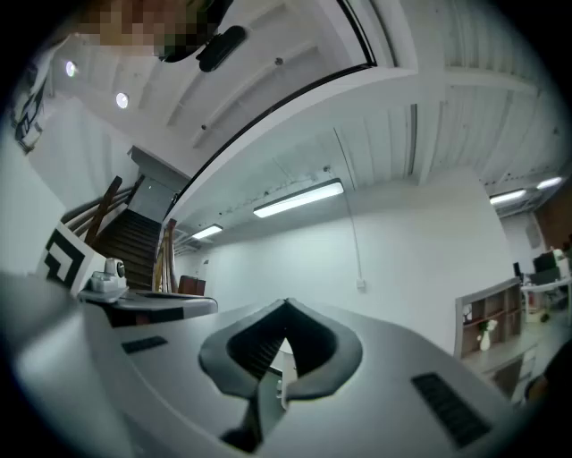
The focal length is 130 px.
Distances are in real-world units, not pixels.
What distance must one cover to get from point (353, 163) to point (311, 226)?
100.8 cm

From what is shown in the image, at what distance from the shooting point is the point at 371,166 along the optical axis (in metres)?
1.39

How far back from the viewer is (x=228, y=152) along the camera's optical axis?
48.09 inches

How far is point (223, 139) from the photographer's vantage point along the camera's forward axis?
12.806 ft

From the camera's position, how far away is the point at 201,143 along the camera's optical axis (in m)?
3.91

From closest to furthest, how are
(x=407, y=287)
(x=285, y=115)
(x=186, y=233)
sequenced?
(x=285, y=115), (x=407, y=287), (x=186, y=233)

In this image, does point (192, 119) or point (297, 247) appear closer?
point (297, 247)

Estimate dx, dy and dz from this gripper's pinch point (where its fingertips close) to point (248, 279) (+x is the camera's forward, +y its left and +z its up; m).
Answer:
(2.083, 0.643, -0.795)

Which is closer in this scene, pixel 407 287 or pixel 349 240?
pixel 407 287

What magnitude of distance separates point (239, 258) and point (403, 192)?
285.9cm

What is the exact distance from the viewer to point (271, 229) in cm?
235.1

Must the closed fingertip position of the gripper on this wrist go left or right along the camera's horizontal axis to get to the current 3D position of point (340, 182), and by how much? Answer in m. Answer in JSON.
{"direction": "right", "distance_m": 0.534}

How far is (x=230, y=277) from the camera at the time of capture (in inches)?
97.44

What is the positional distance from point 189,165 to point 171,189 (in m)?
1.21

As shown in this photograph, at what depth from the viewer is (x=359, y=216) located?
5.236 feet

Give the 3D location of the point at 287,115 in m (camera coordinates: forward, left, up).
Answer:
(0.833, -0.004, 0.860)

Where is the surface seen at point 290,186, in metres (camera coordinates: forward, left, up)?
(1.773, -0.044, 0.593)

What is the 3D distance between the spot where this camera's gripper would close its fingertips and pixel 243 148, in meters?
1.27

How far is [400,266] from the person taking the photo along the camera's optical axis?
1143mm

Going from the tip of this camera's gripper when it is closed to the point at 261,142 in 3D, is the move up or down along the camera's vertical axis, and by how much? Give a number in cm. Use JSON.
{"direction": "up", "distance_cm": 78.5}

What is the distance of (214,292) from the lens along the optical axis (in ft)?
8.45

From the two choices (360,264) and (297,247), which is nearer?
(360,264)

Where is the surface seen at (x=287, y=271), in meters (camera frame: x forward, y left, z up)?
(1.859, -0.008, -0.586)

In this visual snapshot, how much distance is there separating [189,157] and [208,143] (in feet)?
3.48

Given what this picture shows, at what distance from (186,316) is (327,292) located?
64.09 inches

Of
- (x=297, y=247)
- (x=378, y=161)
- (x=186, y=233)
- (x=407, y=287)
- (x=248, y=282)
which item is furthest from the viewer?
(x=186, y=233)

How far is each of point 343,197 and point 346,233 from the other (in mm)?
568
